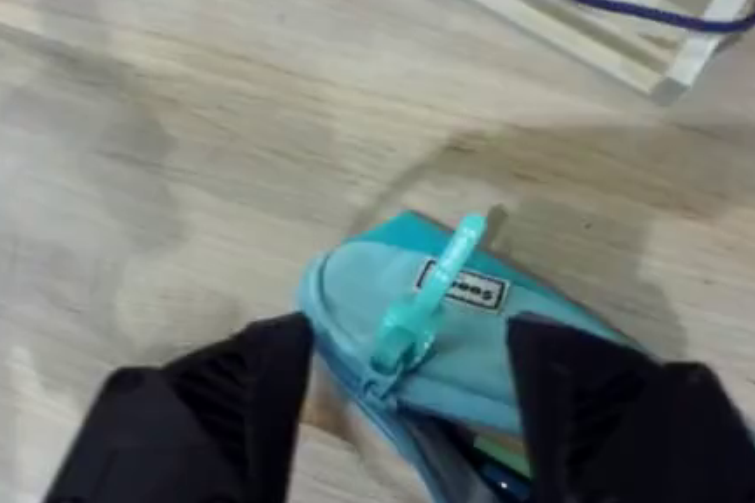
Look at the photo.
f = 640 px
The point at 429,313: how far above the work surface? Its height is 0.089 meters.
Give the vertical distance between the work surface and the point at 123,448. It's 0.203 meters up.
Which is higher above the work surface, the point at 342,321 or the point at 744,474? It's the point at 744,474.
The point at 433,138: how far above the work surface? Its height is 0.000 meters.
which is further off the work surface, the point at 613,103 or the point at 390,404 The point at 390,404 is higher.
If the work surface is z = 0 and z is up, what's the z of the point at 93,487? Its height is 0.210 meters.
